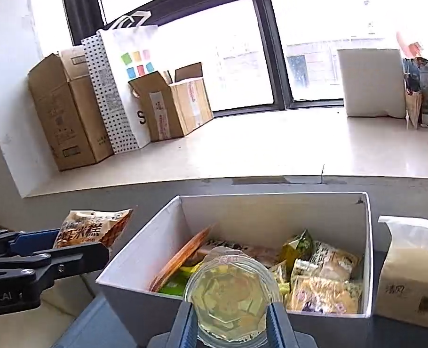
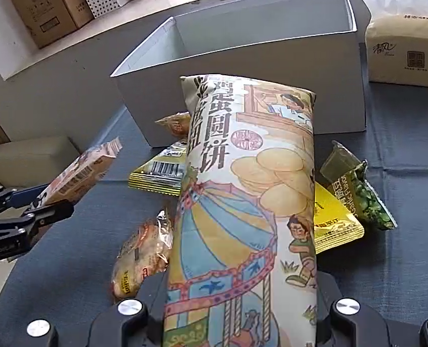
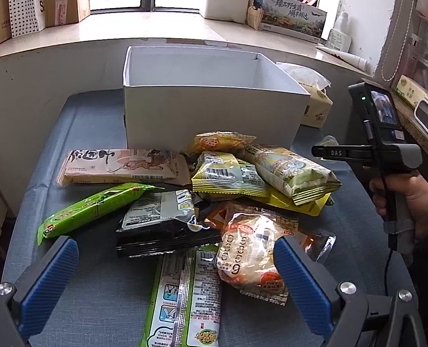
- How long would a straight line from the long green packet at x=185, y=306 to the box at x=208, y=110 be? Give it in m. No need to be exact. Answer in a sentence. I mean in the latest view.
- That's roughly 0.25 m.
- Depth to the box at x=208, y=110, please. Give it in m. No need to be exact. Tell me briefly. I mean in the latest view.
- 0.33 m from the camera.
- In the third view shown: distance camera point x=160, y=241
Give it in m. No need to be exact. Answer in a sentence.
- I'd say 0.21 m.
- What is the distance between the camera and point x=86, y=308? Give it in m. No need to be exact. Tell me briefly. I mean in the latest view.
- Roughly 0.19 m from the viewpoint.
